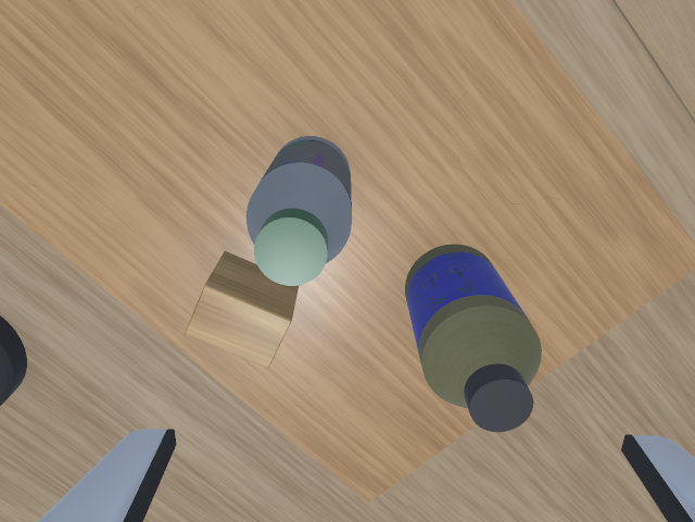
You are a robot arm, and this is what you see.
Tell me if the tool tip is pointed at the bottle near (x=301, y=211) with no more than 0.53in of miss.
No.
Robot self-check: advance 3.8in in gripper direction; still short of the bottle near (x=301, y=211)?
Yes.
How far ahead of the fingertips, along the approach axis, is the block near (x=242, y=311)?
Estimated 19.8cm.
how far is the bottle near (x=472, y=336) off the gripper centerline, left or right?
5.2cm to the right, more or less.
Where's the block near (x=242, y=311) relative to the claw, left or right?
Left, I think.
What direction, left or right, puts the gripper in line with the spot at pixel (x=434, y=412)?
Looks like right.
